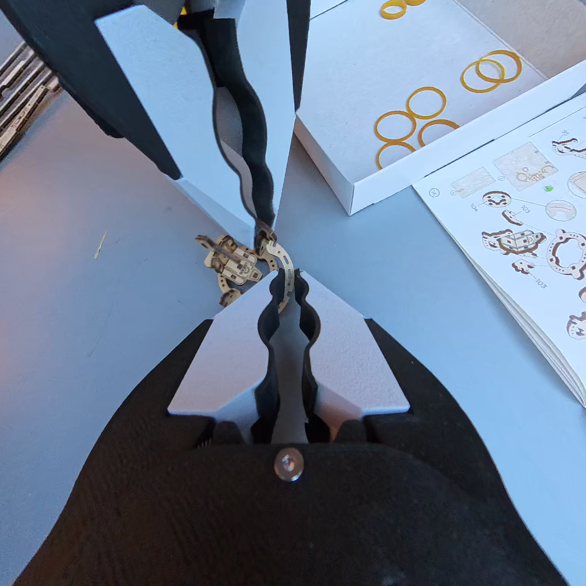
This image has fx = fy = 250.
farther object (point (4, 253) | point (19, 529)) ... point (4, 253)
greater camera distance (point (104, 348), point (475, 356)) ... point (104, 348)
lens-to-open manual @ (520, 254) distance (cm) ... 14.4
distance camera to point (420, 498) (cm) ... 4.5
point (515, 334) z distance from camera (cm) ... 13.9
